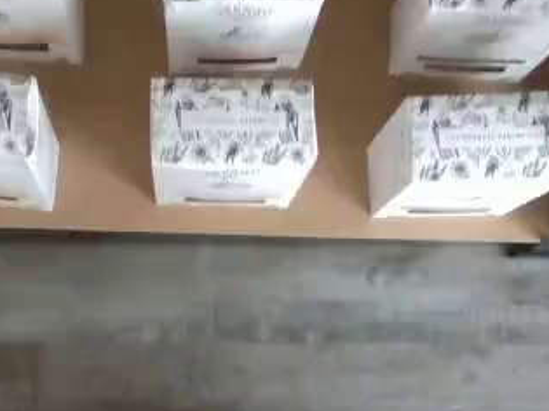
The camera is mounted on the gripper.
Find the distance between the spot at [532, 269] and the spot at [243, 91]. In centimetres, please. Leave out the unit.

40.3

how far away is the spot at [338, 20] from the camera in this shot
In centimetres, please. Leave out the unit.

97.9

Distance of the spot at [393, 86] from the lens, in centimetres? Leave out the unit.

97.2

